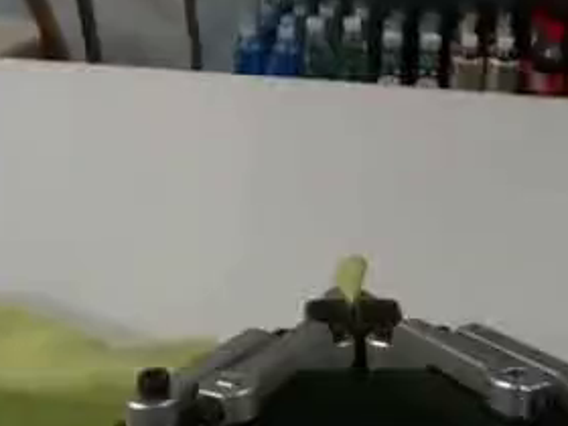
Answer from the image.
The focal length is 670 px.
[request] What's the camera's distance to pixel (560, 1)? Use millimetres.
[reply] 1286 mm, roughly.
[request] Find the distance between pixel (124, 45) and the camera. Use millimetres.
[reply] Looks like 2112 mm.
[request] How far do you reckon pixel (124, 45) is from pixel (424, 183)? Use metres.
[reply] roughly 1.856 m
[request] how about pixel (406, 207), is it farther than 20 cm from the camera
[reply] Yep.
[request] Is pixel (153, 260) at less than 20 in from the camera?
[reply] Yep.
